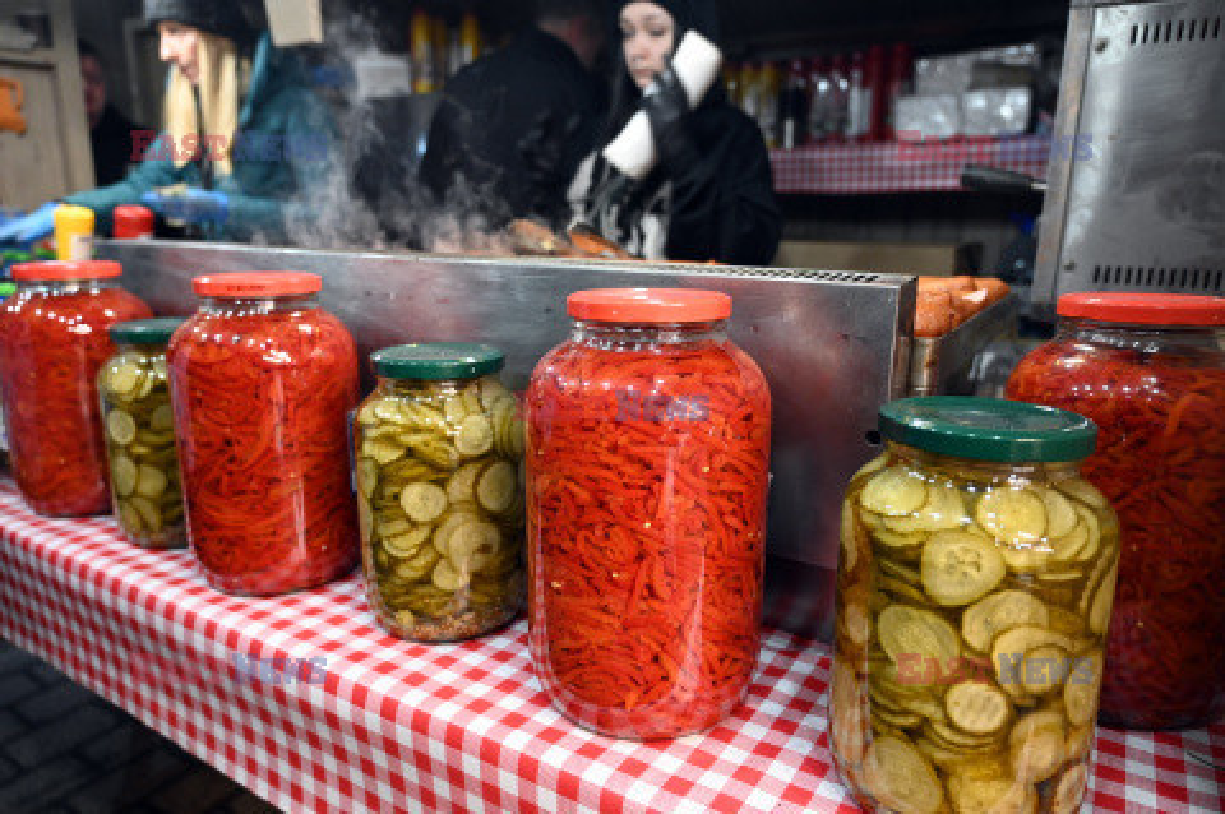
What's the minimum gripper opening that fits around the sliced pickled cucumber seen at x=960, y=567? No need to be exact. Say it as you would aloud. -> Four centimetres
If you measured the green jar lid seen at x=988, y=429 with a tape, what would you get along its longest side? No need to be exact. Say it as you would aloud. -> Eleven centimetres
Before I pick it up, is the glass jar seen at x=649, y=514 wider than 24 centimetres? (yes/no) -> No
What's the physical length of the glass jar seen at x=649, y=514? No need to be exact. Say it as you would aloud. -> Twenty-seven centimetres
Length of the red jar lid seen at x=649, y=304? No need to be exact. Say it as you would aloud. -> Ten centimetres
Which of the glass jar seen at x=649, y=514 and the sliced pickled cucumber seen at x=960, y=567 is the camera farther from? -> The glass jar
